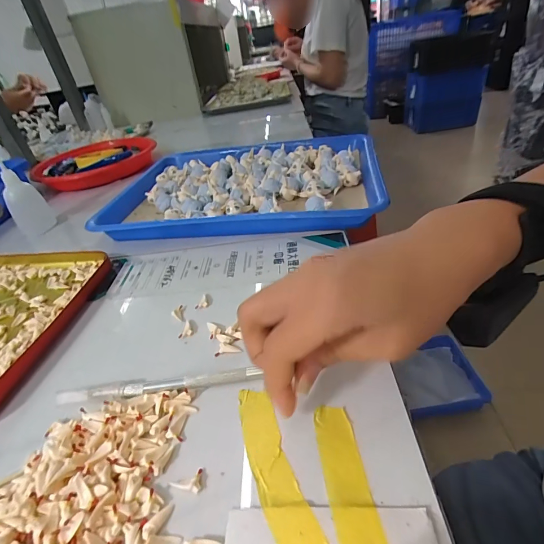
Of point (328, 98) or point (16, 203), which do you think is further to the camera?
point (328, 98)

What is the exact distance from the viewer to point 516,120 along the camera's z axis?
1.61 meters

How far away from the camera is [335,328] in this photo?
152 mm

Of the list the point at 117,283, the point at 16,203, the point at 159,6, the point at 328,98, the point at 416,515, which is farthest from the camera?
the point at 328,98

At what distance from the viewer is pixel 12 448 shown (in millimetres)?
205

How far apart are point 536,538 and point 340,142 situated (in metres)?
0.48

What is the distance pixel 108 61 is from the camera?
40.68 inches

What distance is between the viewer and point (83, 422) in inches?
7.93

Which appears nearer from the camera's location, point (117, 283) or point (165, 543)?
point (165, 543)

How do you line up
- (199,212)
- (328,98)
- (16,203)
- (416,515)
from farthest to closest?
(328,98) > (16,203) > (199,212) > (416,515)

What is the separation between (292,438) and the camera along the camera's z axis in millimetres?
184

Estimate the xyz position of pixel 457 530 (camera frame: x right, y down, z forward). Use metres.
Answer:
(0.159, 0.220, 0.288)

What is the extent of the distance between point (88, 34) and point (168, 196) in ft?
2.89

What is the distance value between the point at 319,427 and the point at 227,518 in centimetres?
6.2

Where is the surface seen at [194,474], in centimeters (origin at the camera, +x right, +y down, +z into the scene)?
(-4.1, 10.6, 17.6)

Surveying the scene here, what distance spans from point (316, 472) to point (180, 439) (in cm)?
7.7

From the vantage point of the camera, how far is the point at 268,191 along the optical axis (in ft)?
1.33

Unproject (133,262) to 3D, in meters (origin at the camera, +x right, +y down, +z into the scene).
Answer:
(-0.147, -0.010, 0.358)

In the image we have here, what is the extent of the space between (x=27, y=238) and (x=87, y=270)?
0.600 ft

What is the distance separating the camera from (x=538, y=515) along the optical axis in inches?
10.51

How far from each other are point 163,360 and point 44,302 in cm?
16.2

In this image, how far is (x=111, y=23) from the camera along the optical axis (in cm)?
92.2

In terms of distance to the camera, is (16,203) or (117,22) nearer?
(16,203)
